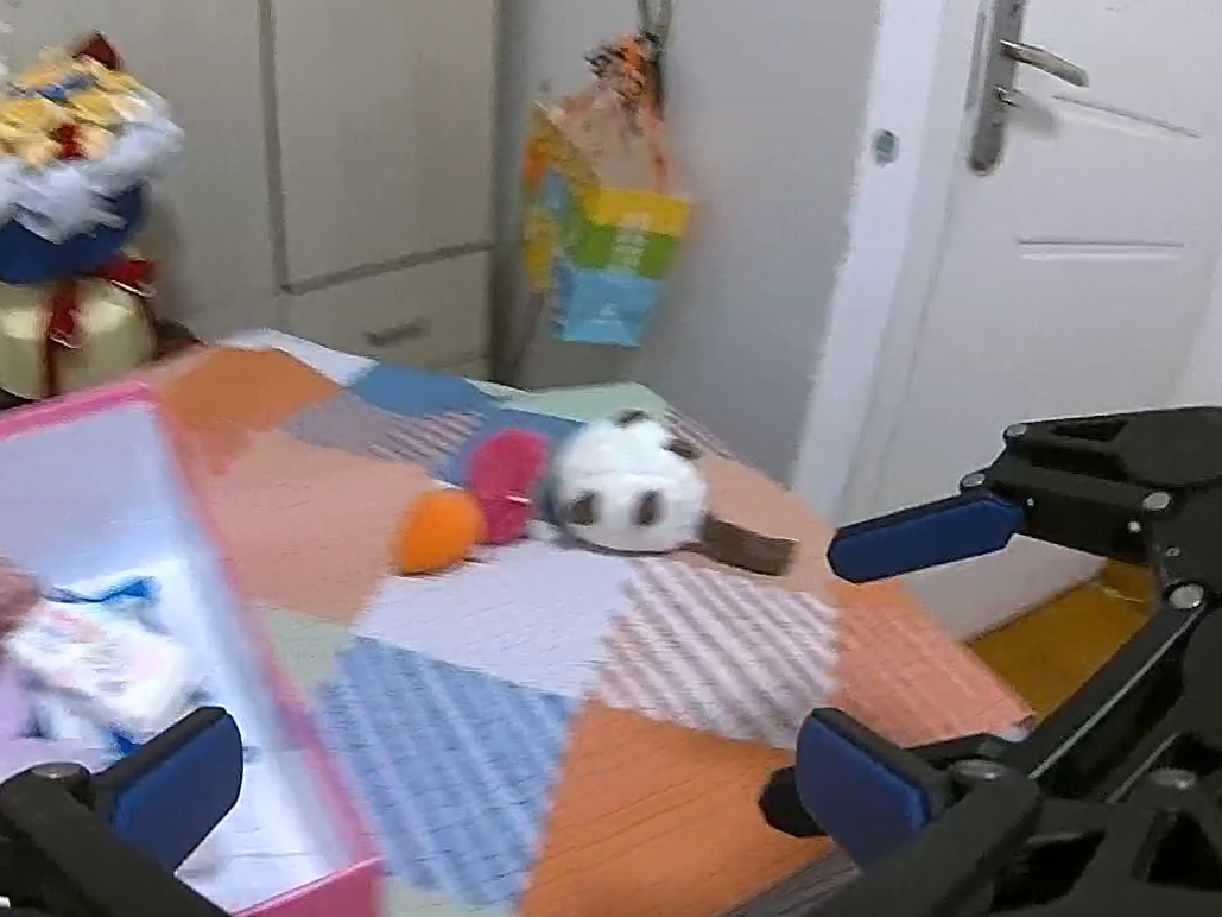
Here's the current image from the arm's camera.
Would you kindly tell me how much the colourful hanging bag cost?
Sorry, the photo can't show that.
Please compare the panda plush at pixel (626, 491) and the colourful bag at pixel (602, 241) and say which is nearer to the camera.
The panda plush
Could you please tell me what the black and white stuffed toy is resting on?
It is resting on the patchwork cover.
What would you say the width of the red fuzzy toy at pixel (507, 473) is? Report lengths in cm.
Approximately 4.2 cm
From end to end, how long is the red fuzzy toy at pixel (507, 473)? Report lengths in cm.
Approximately 6.6 cm
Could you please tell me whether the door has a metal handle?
Yes, the door has a metal handle.
